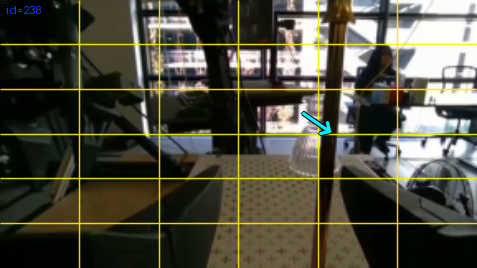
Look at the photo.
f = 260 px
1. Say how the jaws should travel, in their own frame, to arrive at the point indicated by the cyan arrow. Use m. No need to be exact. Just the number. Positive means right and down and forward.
[+0.01, -0.02, -0.01]
